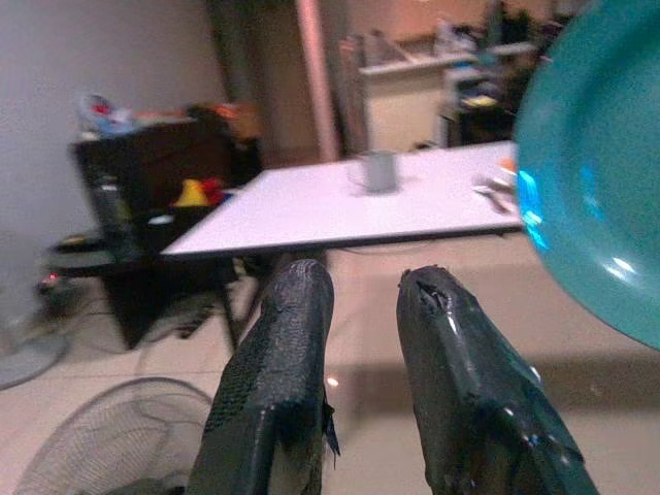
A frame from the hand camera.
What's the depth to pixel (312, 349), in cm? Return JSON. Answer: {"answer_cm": 6.6}
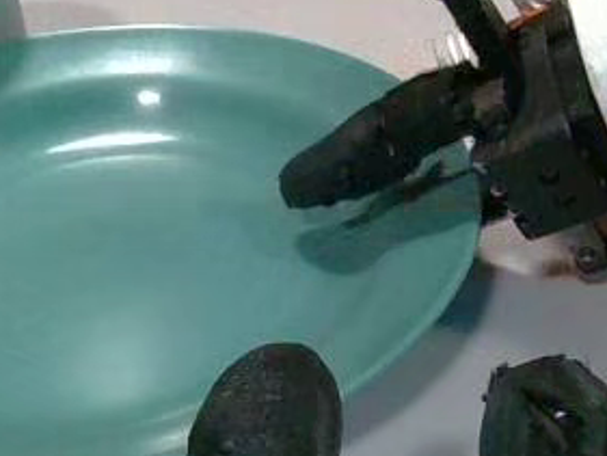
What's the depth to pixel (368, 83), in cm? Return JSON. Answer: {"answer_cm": 31.4}
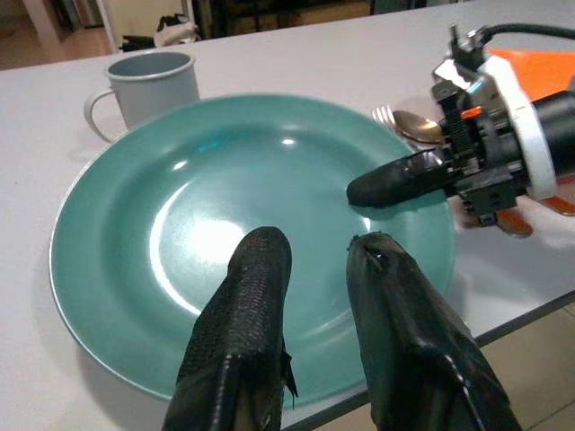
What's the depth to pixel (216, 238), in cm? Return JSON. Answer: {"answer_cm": 21.9}
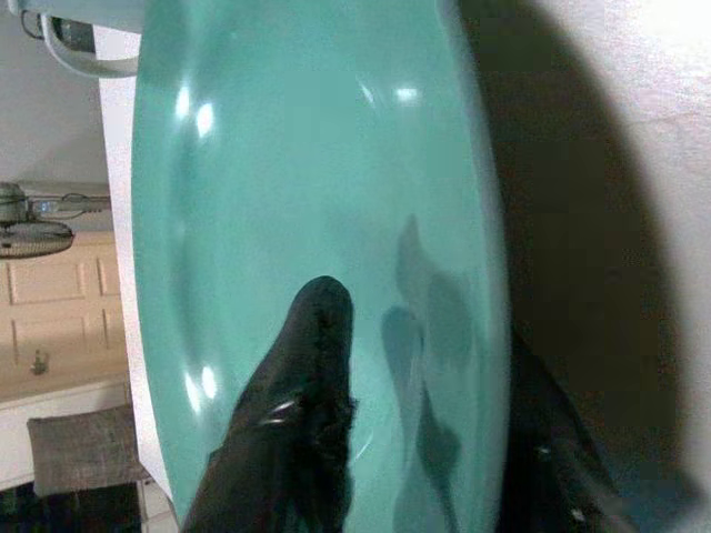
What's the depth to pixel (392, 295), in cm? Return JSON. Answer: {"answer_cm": 11.2}
